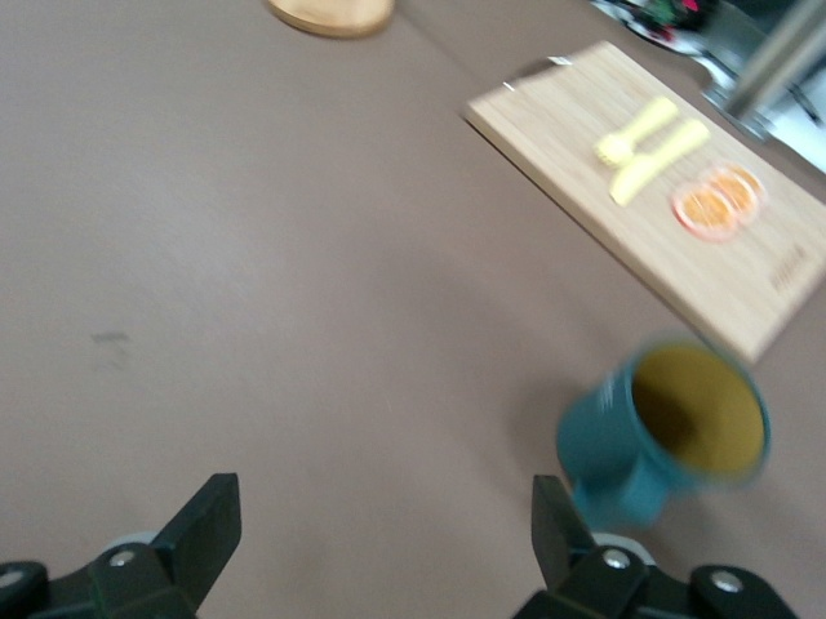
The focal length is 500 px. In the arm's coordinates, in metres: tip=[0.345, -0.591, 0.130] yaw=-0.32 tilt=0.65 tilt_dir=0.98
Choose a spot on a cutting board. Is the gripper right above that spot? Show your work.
Cutting board: pixel (738, 289)
Going straight down, the gripper lands at: (352, 547)
Offset right in the image ≈ 0.314 m
Offset up in the image ≈ 0.201 m
Image right, in the arm's axes = (cos(yaw), sin(yaw)) = (cos(-0.32), sin(-0.32)) = (0.949, -0.315)
Image up, in the arm's axes = (-sin(yaw), cos(yaw)) = (0.315, 0.949)
Move = offset right × image right + offset up × image up = 0.314 × (0.949, -0.315) + 0.201 × (0.315, 0.949) = (0.361, 0.092) m
New position = tip + move = (0.345, -0.591) + (0.361, 0.092) = (0.706, -0.499) m
Distance to move = √(0.361² + 0.092²) = 0.373 m
Lined up (within 0.02 m)? 0.373 ≥ 0.02, so no
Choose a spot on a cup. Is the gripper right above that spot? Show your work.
Cup: pixel (675, 424)
Going straight down, the gripper lands at: (352, 547)
Offset right in the image ≈ 0.192 m
Offset up in the image ≈ 0.067 m
Image right, in the arm's axes = (cos(yaw), sin(yaw)) = (cos(-0.32), sin(-0.32)) = (0.949, -0.315)
Image up, in the arm's axes = (-sin(yaw), cos(yaw)) = (0.315, 0.949)
Move = offset right × image right + offset up × image up = 0.192 × (0.949, -0.315) + 0.067 × (0.315, 0.949) = (0.203, 0.003) m
New position = tip + move = (0.345, -0.591) + (0.203, 0.003) = (0.548, -0.588) m
Distance to move = √(0.203² + 0.003²) = 0.203 m
Lined up (within 0.02 m)? 0.203 ≥ 0.02, so no
